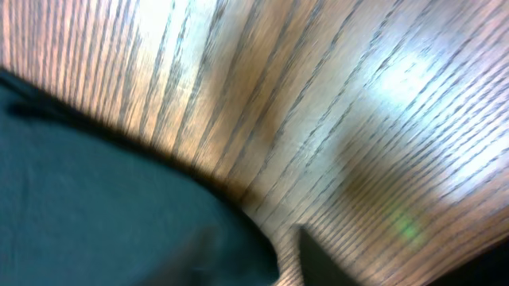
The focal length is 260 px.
How far forward, along the gripper's axis, is the black fabric at pixel (112, 222) from the tips of the jaws (cm)?
4.5cm
Am I to the right of the black fabric at pixel (112, 222), meaning I should slide left? Return a boolean.
true
